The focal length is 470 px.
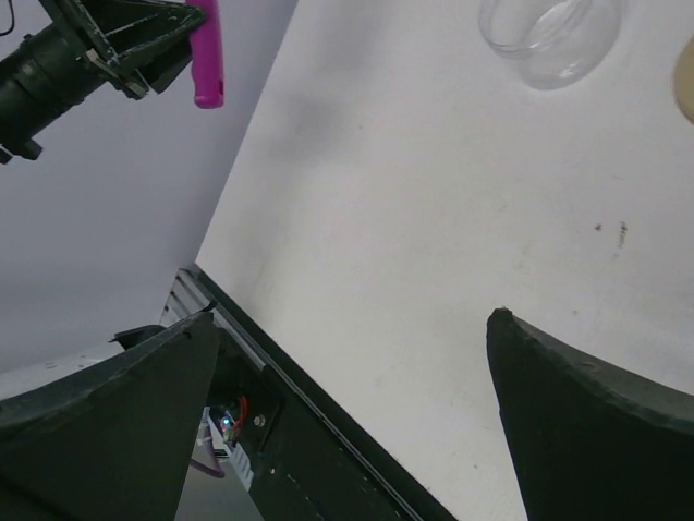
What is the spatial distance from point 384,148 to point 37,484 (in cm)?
46.9

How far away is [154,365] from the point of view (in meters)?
0.103

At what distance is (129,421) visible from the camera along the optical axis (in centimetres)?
9.2

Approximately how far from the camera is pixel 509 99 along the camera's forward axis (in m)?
0.397

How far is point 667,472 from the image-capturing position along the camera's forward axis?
0.062 metres

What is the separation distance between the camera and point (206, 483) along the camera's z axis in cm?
60.3

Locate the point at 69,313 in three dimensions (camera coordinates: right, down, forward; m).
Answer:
(-0.452, 0.086, 0.768)

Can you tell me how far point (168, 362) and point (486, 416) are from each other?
28.7 centimetres

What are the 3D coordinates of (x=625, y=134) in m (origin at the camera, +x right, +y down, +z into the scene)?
(0.192, -0.086, 0.318)

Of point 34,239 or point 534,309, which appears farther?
point 34,239

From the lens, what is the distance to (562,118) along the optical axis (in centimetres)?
35.6

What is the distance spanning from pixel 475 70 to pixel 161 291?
0.656 meters

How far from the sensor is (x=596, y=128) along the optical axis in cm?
33.4

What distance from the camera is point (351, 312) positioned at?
0.477 m

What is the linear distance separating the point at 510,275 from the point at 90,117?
0.646 meters

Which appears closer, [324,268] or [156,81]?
[156,81]

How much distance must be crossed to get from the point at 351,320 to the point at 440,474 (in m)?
0.170

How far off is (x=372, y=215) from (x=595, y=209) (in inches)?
8.78

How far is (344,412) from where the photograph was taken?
0.450 m

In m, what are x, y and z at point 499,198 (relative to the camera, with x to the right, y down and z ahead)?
(0.124, -0.050, 0.381)

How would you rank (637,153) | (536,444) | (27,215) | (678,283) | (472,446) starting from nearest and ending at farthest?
(536,444), (678,283), (637,153), (472,446), (27,215)

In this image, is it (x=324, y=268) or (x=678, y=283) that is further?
(x=324, y=268)

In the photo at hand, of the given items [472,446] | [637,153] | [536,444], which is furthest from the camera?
[472,446]
